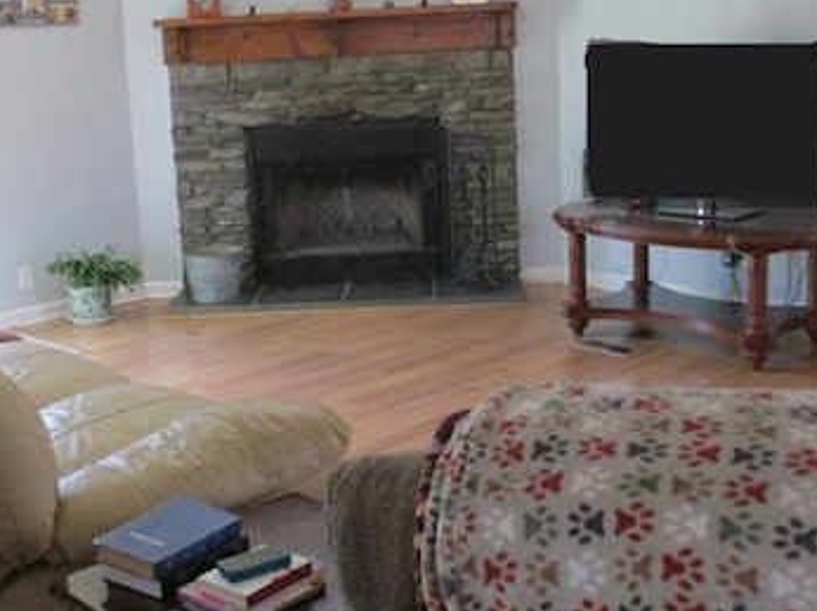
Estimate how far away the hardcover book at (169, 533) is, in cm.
182.8
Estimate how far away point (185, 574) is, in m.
1.78
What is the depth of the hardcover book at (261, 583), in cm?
172.1
